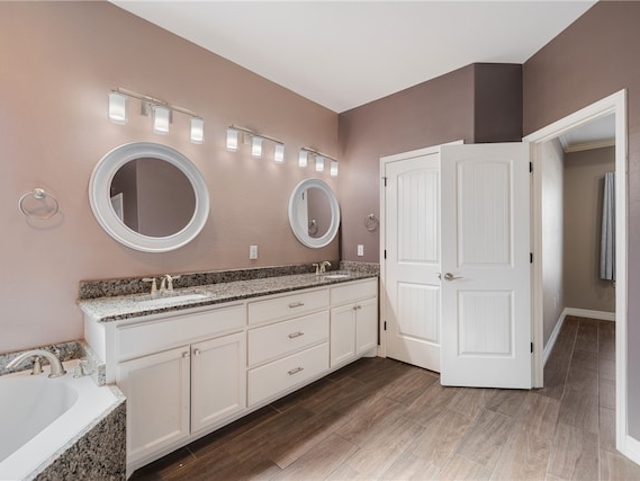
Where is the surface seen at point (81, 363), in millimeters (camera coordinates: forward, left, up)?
(1543, 1234, -635)

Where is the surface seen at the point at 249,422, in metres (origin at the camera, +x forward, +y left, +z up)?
(1.97, 0.47, -1.21)

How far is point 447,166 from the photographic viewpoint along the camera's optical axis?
7.99 feet

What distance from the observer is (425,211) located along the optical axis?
2.73 metres

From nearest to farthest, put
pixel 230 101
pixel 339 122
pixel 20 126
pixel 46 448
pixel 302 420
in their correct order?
pixel 46 448 → pixel 20 126 → pixel 302 420 → pixel 230 101 → pixel 339 122

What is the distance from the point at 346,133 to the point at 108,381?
302cm

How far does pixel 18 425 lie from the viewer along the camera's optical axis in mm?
1396

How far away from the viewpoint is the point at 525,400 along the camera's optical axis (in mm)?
2215

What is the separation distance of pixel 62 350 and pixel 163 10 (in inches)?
84.1

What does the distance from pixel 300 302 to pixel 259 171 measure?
1.22m

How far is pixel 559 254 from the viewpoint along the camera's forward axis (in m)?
3.99

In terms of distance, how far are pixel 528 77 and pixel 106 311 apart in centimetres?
334

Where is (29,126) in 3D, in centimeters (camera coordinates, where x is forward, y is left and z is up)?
(158, 154, 60)

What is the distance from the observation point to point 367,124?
10.5ft

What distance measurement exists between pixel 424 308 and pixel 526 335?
0.80 metres

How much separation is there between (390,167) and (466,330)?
1.65 metres

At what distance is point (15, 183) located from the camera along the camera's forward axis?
1542 mm

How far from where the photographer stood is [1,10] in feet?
4.96

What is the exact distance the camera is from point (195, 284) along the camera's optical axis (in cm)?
218

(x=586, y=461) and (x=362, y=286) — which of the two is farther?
(x=362, y=286)

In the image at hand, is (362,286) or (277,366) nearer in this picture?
(277,366)

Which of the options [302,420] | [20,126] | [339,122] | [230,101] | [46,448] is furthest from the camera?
[339,122]

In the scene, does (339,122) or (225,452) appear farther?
(339,122)
